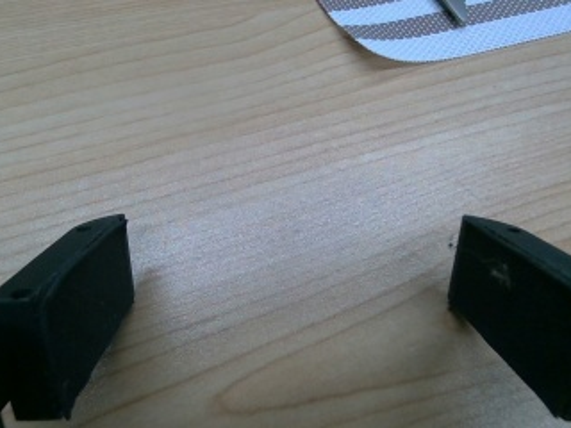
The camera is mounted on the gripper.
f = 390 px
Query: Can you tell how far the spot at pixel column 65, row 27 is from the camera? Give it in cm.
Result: 14.5 cm.
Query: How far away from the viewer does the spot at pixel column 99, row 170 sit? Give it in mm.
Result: 117 mm.
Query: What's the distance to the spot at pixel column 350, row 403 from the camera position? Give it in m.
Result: 0.092 m.
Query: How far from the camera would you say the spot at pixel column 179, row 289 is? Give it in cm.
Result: 10.2 cm.
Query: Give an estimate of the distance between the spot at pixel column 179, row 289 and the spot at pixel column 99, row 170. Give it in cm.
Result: 4.8 cm.
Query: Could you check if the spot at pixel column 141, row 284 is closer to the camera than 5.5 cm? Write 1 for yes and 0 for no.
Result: 0
